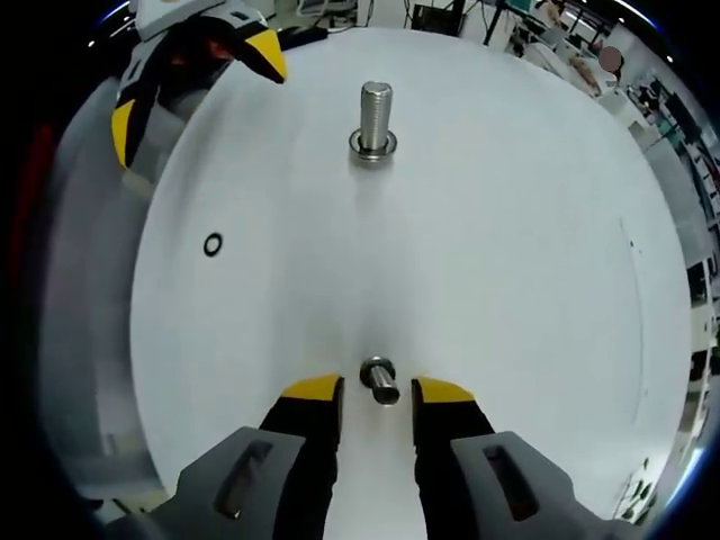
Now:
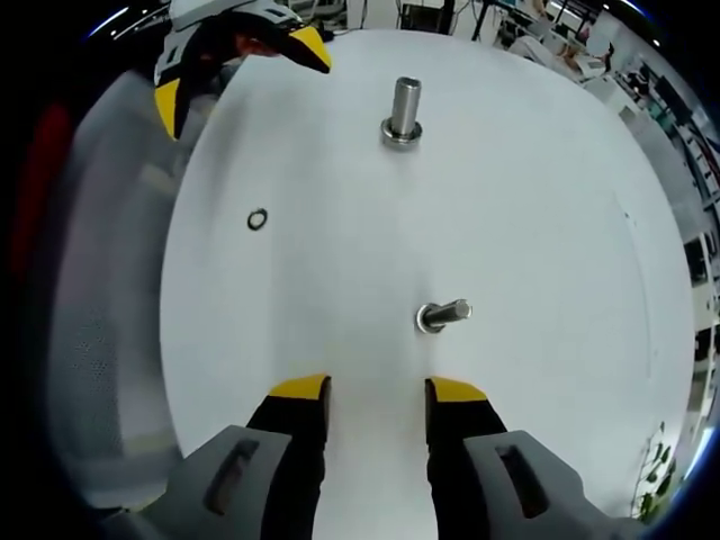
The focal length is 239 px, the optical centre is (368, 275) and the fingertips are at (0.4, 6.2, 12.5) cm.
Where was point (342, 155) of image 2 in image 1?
[305, 173]
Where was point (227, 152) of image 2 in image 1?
[197, 165]
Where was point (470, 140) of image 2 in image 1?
[458, 153]
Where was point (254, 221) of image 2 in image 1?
[210, 247]
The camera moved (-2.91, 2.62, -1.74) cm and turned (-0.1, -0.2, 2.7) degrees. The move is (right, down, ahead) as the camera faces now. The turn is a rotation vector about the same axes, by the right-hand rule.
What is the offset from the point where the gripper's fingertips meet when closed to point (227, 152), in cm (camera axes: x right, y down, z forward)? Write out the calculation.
Match in image 1: (197, 165)
Lens distortion: too large to triangulate
Depth ≈ 19.4 cm
Right of the camera ≈ -14.7 cm
Down from the camera ≈ -12.9 cm
From the fingertips = (right, down, depth) − fingertips = (-14.7, -12.9, 19.4) − (0.4, 6.2, 12.5) = (-15.1, -19.1, 6.9) cm
Between the fingers? no
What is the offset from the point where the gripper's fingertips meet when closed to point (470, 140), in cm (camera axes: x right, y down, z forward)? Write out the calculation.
Match in image 1: (458, 153)
Lens distortion: too large to triangulate
Depth ≈ 19.7 cm
Right of the camera ≈ 10.3 cm
Down from the camera ≈ -13.6 cm
From the fingertips = (right, down, depth) − fingertips = (10.3, -13.6, 19.7) − (0.4, 6.2, 12.5) = (9.9, -19.8, 7.2) cm
Between the fingers? no
